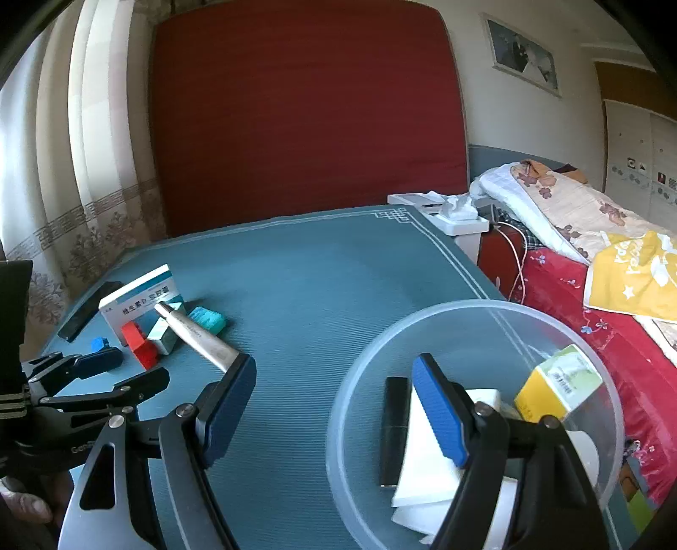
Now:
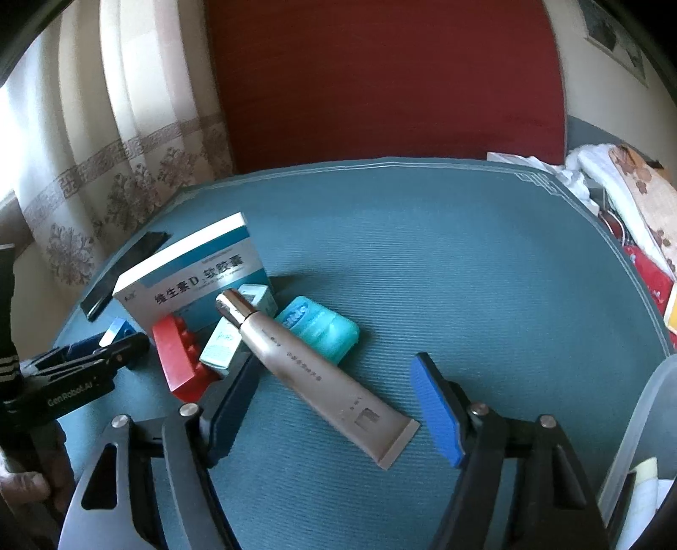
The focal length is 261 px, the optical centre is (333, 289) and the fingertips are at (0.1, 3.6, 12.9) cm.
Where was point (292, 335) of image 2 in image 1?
[192, 321]
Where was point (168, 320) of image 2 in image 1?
[130, 323]
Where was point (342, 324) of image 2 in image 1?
[215, 315]
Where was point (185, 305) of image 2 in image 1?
[139, 316]
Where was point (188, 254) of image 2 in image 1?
[140, 286]
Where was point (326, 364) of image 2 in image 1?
[208, 333]
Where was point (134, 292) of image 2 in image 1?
[111, 307]
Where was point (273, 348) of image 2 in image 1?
[181, 324]
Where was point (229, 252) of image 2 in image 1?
[161, 285]
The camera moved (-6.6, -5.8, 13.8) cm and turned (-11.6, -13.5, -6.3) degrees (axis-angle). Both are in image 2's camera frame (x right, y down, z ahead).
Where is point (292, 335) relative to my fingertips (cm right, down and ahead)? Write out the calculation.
Same point in image 1: (192, 321)
Lens distortion: noticeable, but triangulation still works here
Corrected for the turn = (192, 321) rotated by (11.6, 13.5, 6.3) degrees = (264, 256)
Parallax in y = 256 - 335 = -79 px
Pixels from centre = 256 - 289 = -33 px
Depth = (focal length × move down - pixels from centre × move ahead) / parallax = (261 × (-5.8) - (-33) × 13.8) / (-79) = (-1513.8 - (-455.4)) / (-79) = -1058.4 / (-79) = 13.4 cm
Right of the camera = (x - centre x) × depth / focal length = (292 - 333) × 13.4 / 261 = -2.1 cm
Down from the camera = (y - centre y) × depth / focal length = (335 - 289) × 13.4 / 261 = 2.4 cm
Offset = (right, down, depth) - fingertips = (-2.1, 2.4, 13.4) - (0.1, 3.6, 12.9) = (-2.2, -1.2, 0.5) cm
Between the fingers? maybe
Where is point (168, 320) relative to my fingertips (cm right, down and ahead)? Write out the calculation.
Same point in image 1: (130, 323)
Lens distortion: noticeable, but triangulation still works here
Corrected for the turn = (130, 323) rotated by (11.6, 13.5, 6.3) degrees = (215, 252)
Parallax in y = 252 - 320 = -68 px
Pixels from centre = 252 - 289 = -37 px
Depth = (focal length × move down - pixels from centre × move ahead) / parallax = (261 × (-5.8) - (-37) × 13.8) / (-68) = (-1513.8 - (-510.6)) / (-68) = -1003.2 / (-68) = 14.8 cm
Right of the camera ≈ -11.1 cm
Down from the camera ≈ 2.0 cm
Offset = (right, down, depth) - fingertips = (-11.1, 2.0, 14.8) - (0.1, 3.6, 12.9) = (-11.2, -1.6, 1.9) cm
Between the fingers? no
